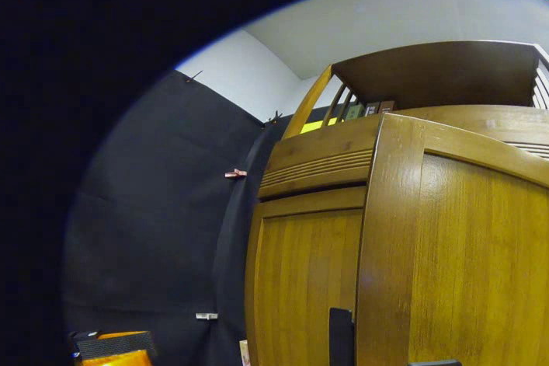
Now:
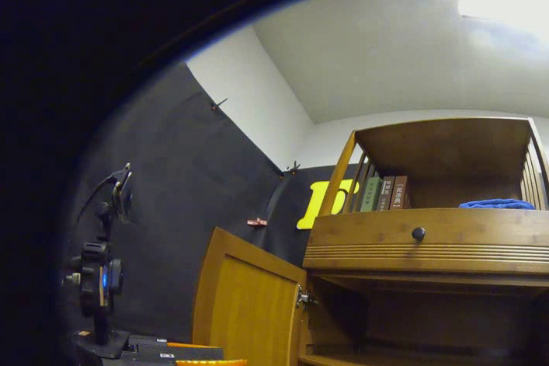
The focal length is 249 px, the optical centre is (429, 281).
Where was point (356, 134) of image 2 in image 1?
[333, 66]
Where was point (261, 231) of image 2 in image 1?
[240, 182]
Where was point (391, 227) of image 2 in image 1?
[361, 133]
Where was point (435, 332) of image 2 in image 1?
hidden
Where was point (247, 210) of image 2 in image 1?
[224, 163]
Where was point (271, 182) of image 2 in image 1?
[250, 134]
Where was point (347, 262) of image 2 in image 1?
[305, 181]
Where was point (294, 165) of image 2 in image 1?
[276, 114]
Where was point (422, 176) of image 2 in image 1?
[413, 102]
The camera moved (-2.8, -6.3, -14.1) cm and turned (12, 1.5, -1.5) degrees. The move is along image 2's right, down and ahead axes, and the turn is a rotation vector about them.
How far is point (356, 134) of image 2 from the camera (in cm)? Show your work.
Same point in image 1: (333, 66)
Lens distortion: too large to triangulate
Depth ~ 69.2 cm
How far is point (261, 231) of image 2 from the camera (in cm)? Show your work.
Same point in image 1: (240, 182)
Lens distortion: too large to triangulate
Depth ~ 99.4 cm
